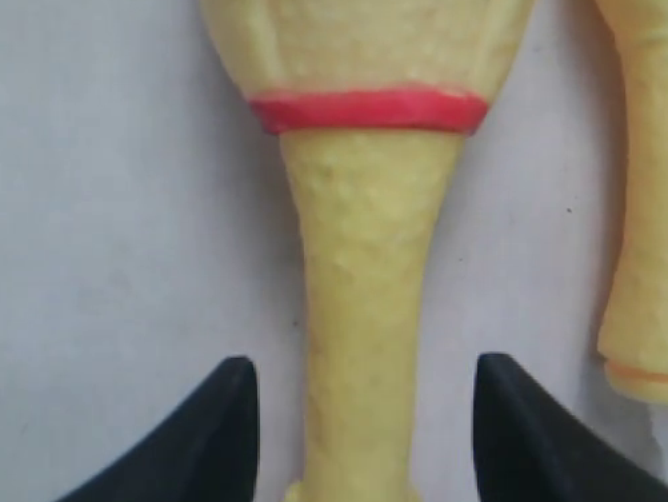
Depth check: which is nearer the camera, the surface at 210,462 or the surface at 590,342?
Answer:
the surface at 210,462
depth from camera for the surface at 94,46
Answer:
16.3cm
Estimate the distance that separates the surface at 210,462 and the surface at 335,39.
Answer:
7.3cm
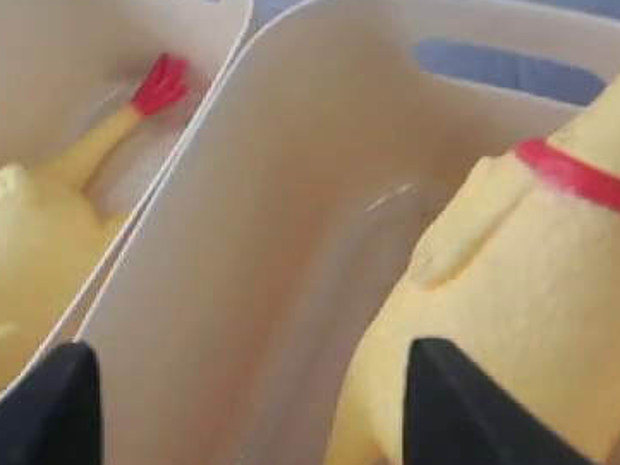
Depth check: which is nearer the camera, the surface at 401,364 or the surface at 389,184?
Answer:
the surface at 401,364
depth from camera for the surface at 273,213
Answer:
37.1cm
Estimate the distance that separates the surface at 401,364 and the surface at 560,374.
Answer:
4.9cm
